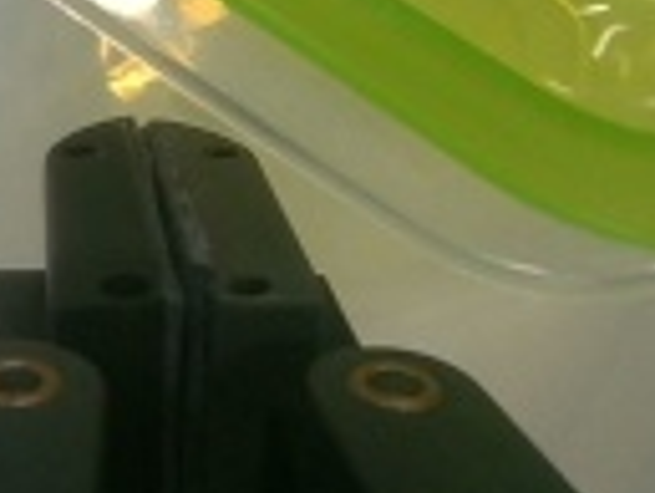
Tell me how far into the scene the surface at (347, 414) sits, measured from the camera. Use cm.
7.7

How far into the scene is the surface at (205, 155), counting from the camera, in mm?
118

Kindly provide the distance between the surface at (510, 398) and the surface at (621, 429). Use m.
0.014

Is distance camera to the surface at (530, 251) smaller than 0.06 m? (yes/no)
no

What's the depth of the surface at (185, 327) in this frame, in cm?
8.7

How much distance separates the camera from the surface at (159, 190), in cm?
10.7

